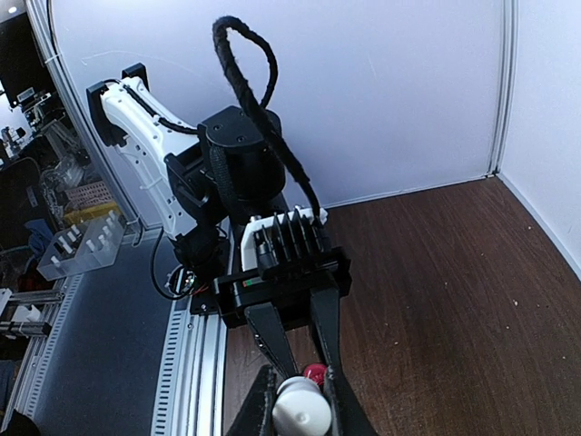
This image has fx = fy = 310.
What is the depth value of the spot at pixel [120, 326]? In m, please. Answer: Looks like 0.564m.
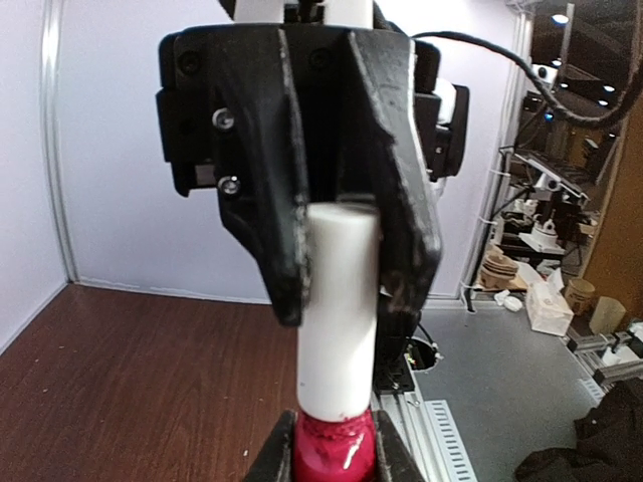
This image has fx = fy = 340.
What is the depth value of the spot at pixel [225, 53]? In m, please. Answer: Looks like 0.071m.
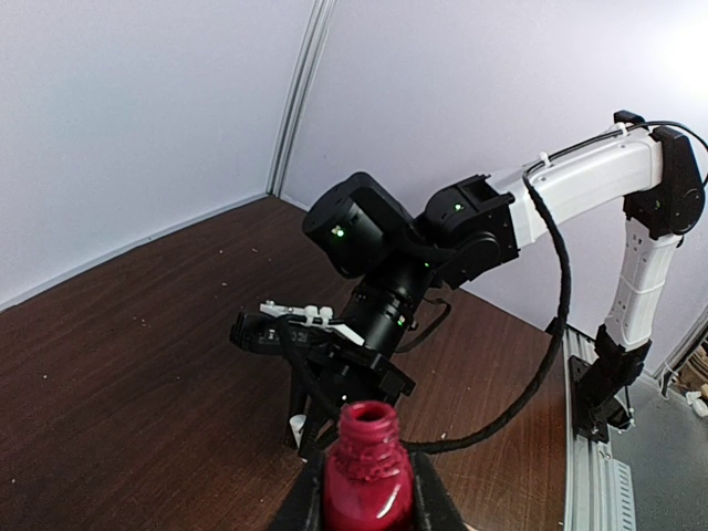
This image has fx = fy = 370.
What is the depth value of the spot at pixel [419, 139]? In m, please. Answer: Looks like 0.706m.
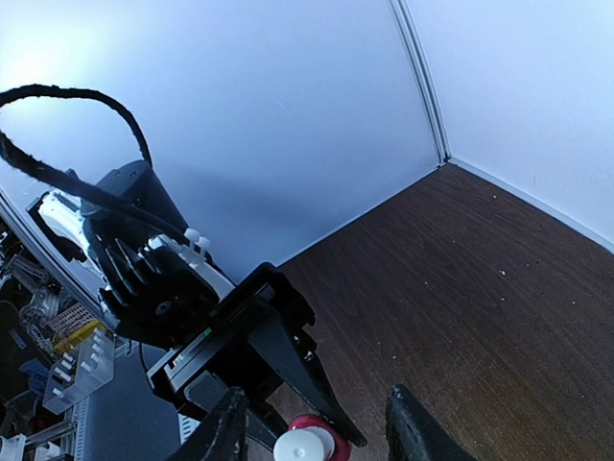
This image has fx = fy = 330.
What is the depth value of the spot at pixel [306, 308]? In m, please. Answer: Looks like 0.201m.
